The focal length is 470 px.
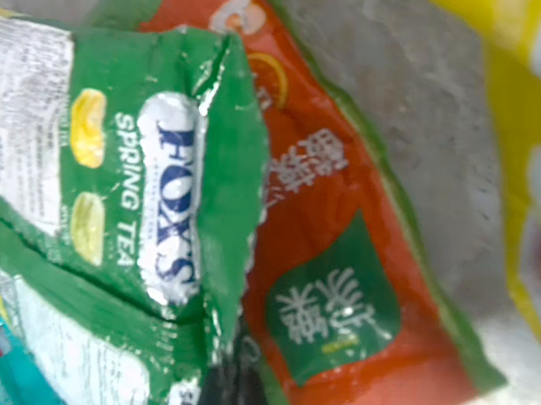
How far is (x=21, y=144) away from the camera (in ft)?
0.386

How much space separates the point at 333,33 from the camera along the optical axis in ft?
0.388

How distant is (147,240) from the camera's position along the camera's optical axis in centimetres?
9.4

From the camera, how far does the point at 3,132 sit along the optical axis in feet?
0.400

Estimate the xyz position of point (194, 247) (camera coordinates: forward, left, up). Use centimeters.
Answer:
(9.4, 1.5, -0.8)

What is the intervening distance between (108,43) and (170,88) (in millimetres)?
25

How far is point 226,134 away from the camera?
0.295 ft

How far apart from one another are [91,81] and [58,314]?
56mm

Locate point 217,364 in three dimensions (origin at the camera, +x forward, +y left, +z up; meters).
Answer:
(0.090, 0.010, -0.027)

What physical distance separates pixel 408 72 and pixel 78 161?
7.9 centimetres

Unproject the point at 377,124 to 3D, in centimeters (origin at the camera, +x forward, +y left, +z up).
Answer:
(11.8, -2.6, 1.9)

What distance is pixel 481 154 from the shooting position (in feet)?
0.356

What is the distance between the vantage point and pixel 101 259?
0.342 ft

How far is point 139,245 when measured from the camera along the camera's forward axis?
0.315ft

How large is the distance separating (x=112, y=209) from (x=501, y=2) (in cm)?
7.9

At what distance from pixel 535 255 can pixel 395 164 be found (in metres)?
0.041

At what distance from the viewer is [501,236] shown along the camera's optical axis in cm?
11.1
